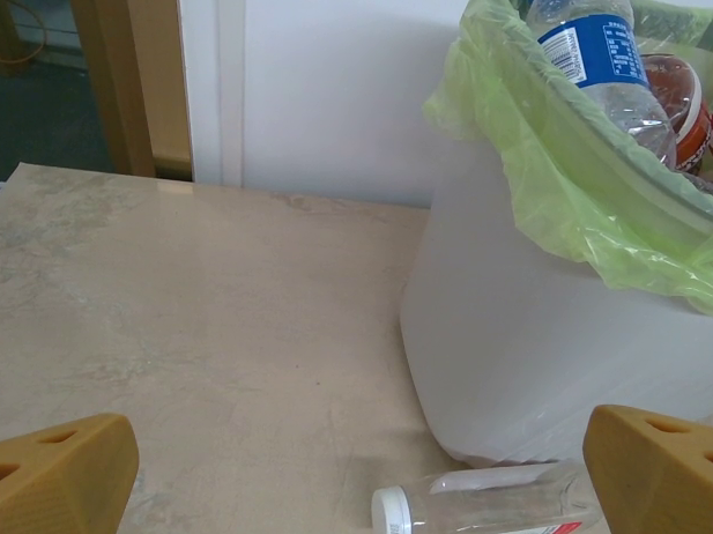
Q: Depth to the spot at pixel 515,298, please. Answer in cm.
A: about 24.7cm
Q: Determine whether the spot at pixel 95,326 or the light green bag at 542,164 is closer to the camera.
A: the light green bag at 542,164
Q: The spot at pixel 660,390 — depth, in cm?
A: about 24.2cm
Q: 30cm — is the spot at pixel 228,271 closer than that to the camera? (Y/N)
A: N
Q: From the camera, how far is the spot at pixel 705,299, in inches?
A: about 6.1in
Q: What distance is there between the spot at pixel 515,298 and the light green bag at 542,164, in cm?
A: about 9.2cm
